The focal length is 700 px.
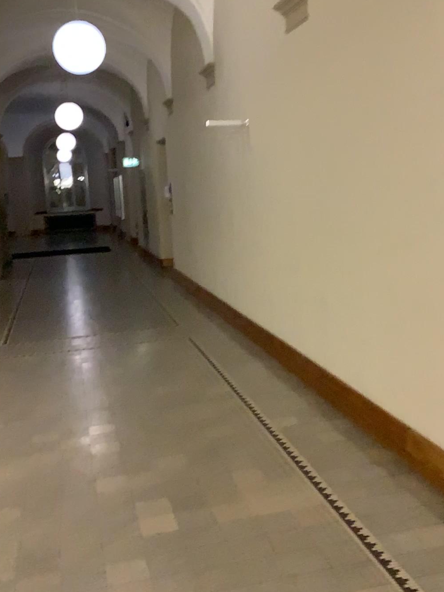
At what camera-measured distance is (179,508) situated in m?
3.98

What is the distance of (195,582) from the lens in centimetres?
326

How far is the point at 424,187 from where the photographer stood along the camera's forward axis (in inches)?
153

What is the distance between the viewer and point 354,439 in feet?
16.2

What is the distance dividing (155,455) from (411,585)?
2045mm

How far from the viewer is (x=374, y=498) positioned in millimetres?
3928

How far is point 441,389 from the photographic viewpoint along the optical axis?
3950mm

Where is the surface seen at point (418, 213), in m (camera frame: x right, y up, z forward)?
(1.13, 0.47, 3.99)

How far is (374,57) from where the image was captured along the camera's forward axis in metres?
4.27

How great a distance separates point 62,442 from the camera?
16.5 ft

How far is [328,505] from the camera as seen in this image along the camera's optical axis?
388cm

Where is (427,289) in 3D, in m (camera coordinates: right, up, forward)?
(1.17, 0.03, 3.98)

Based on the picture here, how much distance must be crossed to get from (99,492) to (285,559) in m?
1.31

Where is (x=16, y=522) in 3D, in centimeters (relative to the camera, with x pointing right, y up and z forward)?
(-111, -121, 393)
